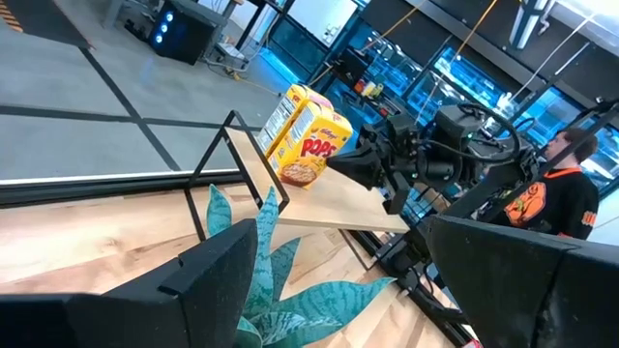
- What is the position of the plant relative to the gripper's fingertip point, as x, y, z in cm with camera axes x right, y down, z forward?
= (-2.7, 10.8, 16.1)
